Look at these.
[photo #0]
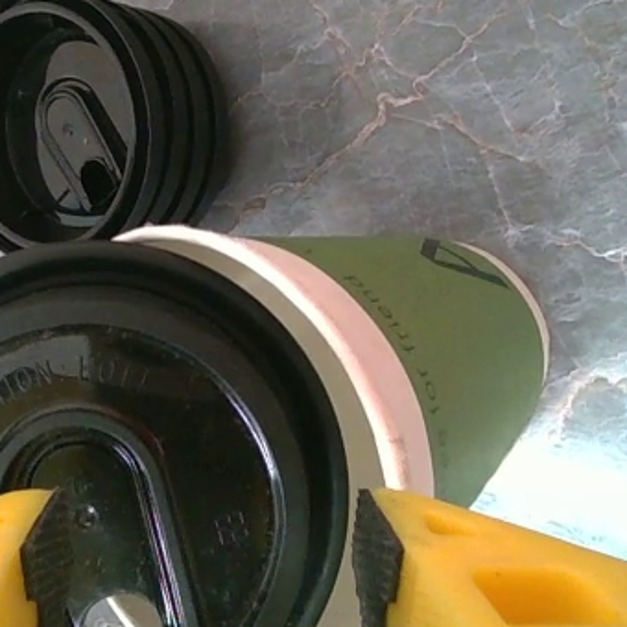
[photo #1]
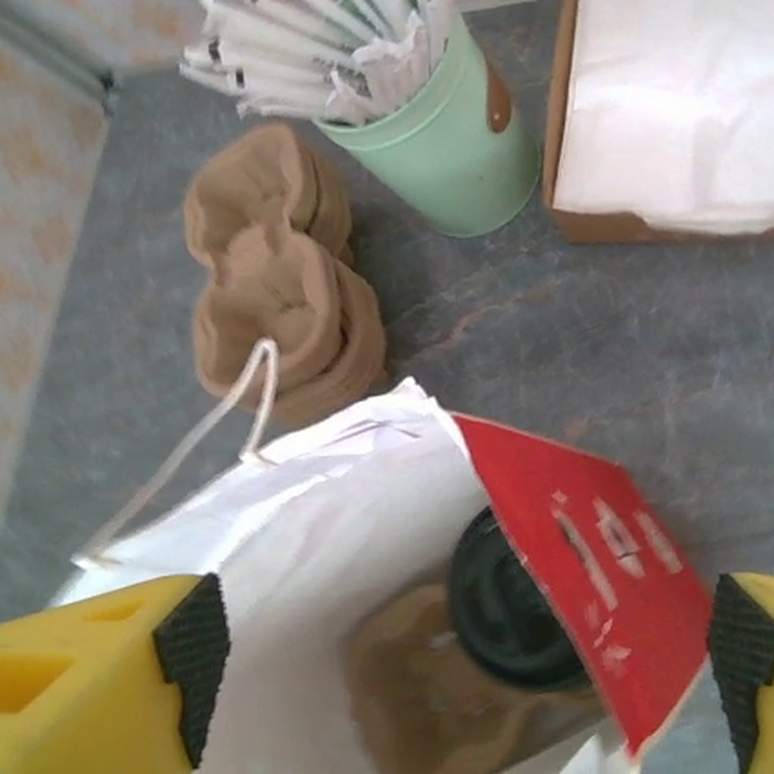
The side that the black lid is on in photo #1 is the right.
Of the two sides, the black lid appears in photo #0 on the left.
